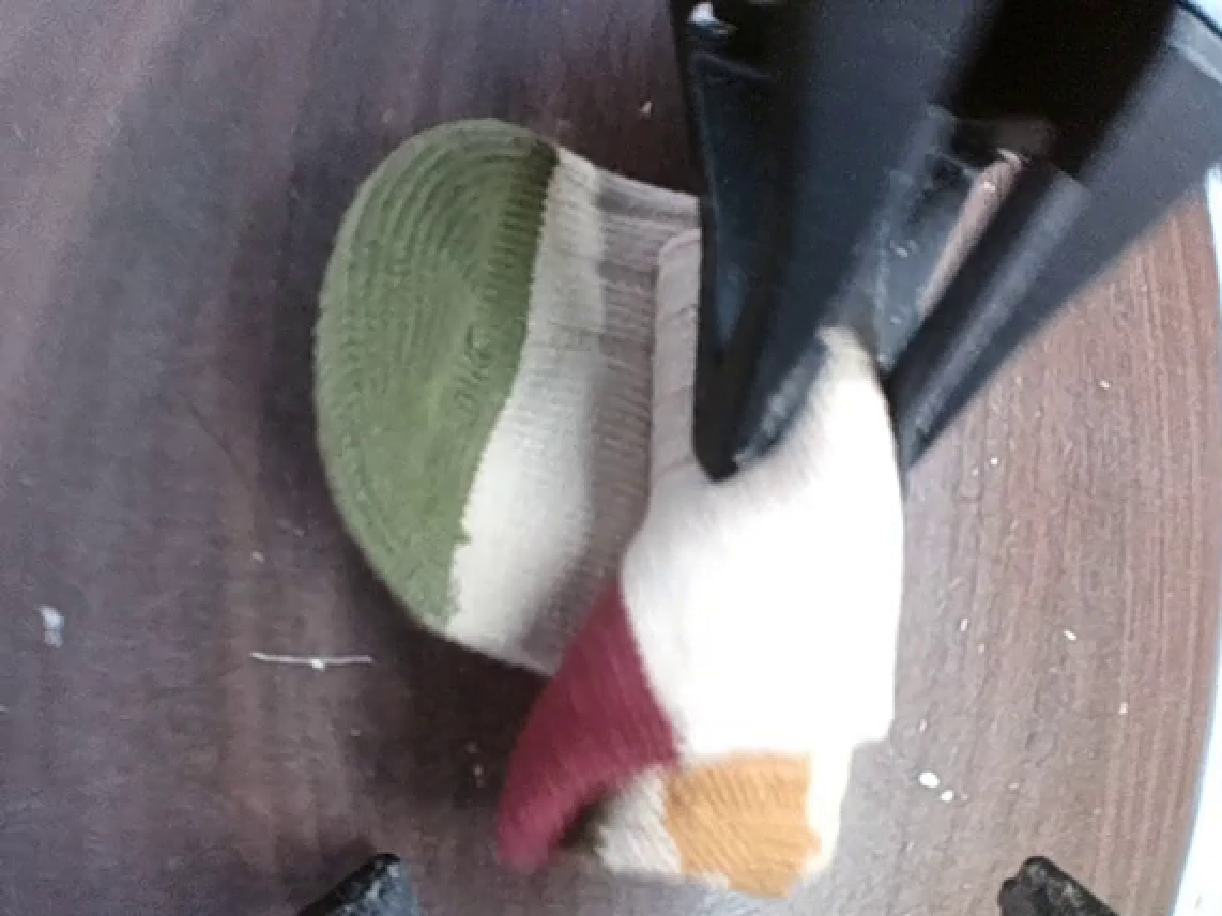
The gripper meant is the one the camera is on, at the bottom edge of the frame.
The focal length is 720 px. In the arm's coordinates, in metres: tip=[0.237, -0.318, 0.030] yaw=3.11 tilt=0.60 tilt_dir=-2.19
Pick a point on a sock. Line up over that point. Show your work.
Sock: pixel (482, 358)
Where the gripper would land: (663, 853)
Gap right in the picture ≈ -0.031 m
Gap up in the picture ≈ 0.077 m
Picture right, in the arm's axes = (cos(yaw), sin(yaw)) = (cos(3.11), sin(3.11)) = (-1.000, 0.032)
Picture up, in the arm's axes = (-sin(yaw), cos(yaw)) = (-0.032, -1.000)
Move = gap right × picture right + gap up × picture up = -0.031 × (-1.000, 0.032) + 0.077 × (-0.032, -1.000) = (0.029, -0.078) m
New position = tip + move = (0.237, -0.318) + (0.029, -0.078) = (0.266, -0.396) m
Distance to move = √(0.029² + (-0.078)²) = 0.083 m
Lined up before moving (within 0.02 m)? 0.083 ≥ 0.02, so no
